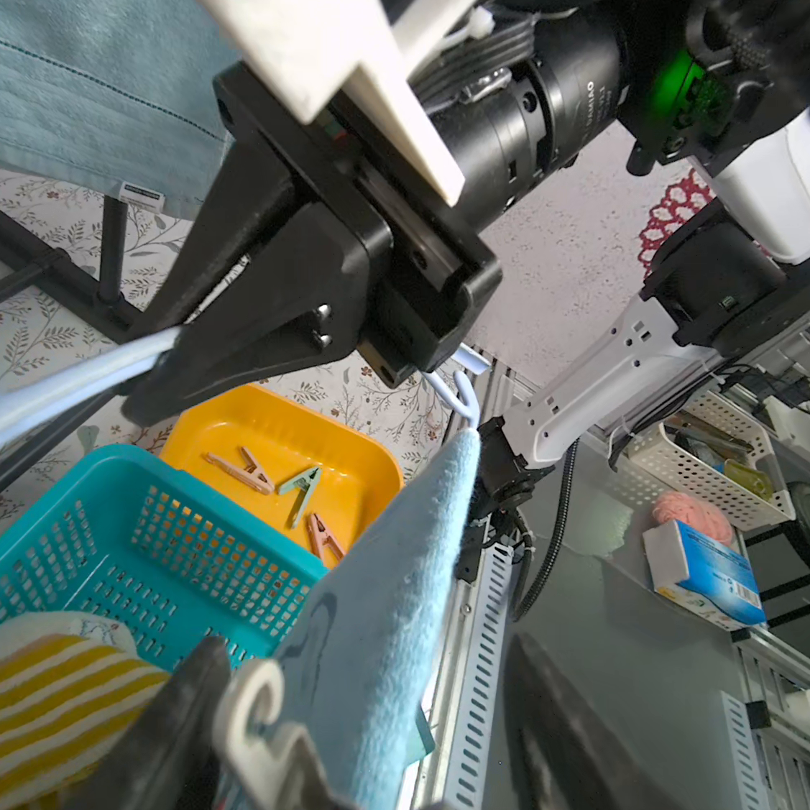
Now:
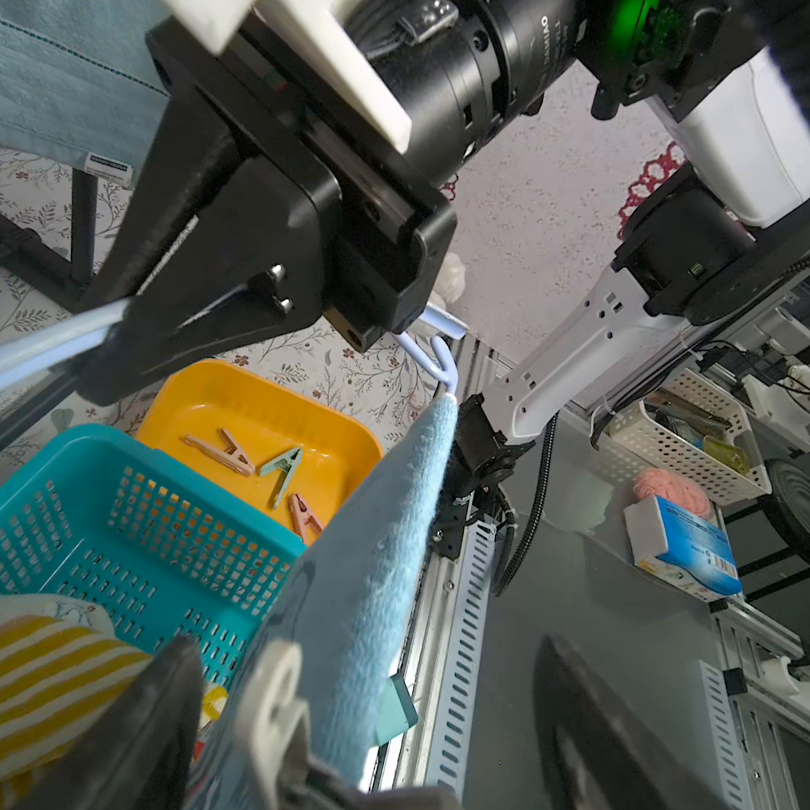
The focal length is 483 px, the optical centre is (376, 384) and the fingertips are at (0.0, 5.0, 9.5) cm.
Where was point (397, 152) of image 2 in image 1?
[448, 206]
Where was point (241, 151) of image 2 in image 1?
[300, 195]
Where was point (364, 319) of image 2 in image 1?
[398, 356]
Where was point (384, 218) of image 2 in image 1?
[430, 266]
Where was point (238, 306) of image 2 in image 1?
[277, 336]
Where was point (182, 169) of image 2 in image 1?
[242, 209]
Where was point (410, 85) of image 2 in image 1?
[461, 140]
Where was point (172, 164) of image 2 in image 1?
[232, 203]
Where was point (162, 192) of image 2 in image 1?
[221, 230]
